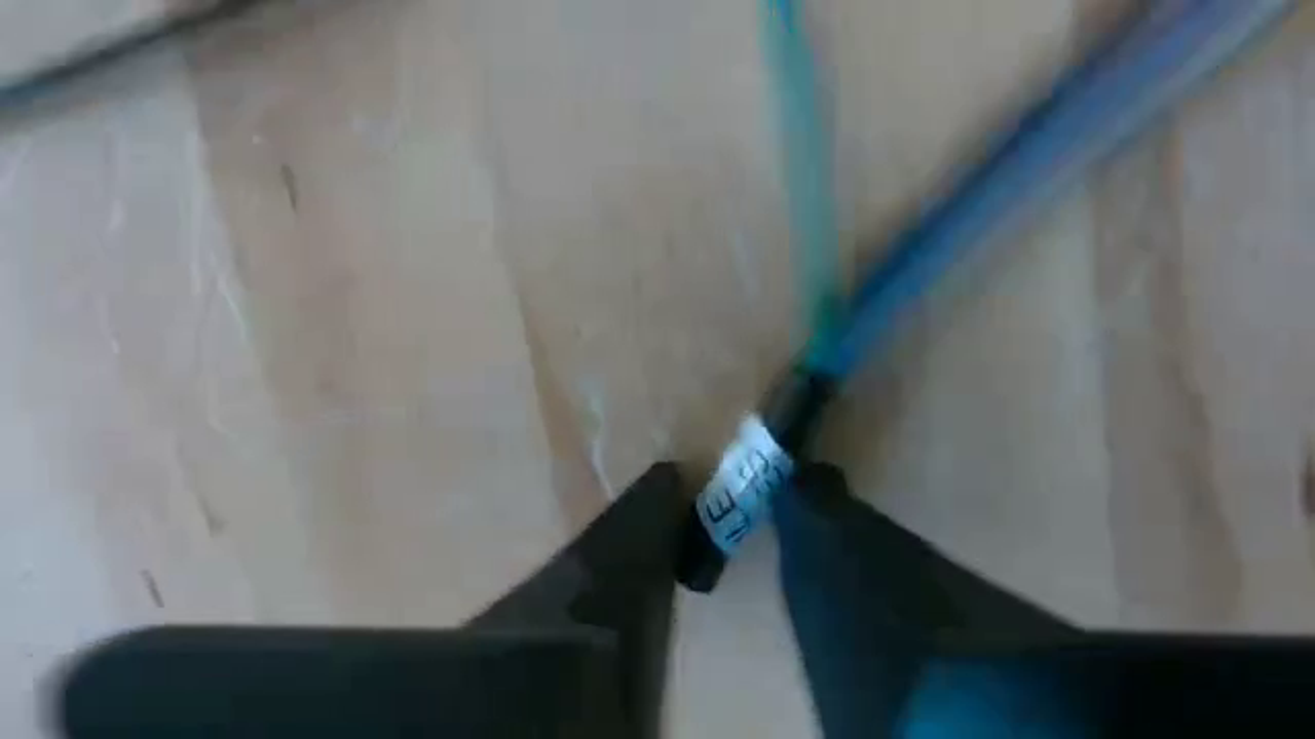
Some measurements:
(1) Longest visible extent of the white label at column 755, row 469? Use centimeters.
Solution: Approximately 1.5 cm
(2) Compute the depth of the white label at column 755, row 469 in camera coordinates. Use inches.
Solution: Approximately 3.6 in
